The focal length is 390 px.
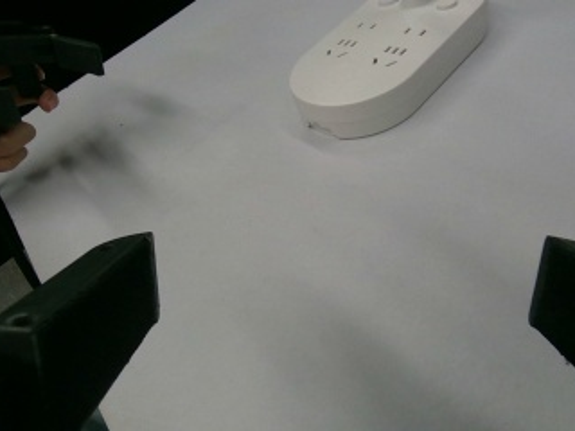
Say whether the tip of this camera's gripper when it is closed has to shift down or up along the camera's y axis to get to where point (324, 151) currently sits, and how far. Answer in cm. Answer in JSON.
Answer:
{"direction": "up", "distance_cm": 5.3}

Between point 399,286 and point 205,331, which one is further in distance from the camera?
point 205,331

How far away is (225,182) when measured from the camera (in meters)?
0.293

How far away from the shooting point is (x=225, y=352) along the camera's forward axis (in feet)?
0.680

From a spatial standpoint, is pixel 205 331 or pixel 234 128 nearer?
pixel 205 331

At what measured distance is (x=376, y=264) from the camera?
20.6 centimetres

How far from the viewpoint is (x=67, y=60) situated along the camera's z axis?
1.076 ft

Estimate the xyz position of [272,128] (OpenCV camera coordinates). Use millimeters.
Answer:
(-12, -70, 313)

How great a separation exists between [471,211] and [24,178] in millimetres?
427

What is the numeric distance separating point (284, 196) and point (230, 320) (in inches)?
3.48

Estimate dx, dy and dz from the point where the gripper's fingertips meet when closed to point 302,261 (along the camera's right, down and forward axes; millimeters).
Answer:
(-4, 18, 113)

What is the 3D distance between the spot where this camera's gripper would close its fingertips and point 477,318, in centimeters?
10.1

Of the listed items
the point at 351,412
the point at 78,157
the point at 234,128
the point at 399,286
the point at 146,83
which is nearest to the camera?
the point at 351,412

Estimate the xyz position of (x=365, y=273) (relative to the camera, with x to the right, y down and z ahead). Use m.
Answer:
(0.042, 0.031, 0.205)

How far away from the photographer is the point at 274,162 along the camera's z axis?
28.7 cm

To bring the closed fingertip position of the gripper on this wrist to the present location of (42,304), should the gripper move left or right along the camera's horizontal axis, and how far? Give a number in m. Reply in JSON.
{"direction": "left", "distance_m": 0.053}

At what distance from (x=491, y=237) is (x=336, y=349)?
0.095 meters

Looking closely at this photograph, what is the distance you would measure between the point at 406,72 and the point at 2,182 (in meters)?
0.423

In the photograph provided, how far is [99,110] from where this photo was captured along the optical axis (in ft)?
1.478

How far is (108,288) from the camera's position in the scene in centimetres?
7.5

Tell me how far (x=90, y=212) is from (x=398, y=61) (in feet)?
0.879

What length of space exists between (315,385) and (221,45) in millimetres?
387

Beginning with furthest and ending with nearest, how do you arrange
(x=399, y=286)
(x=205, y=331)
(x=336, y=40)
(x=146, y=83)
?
(x=146, y=83)
(x=336, y=40)
(x=205, y=331)
(x=399, y=286)

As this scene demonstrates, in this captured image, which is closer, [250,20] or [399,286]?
[399,286]

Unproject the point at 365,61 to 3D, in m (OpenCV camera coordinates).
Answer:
(0.055, -0.107, 0.269)

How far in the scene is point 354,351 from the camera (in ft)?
0.601

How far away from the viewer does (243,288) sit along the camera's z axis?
0.228 m
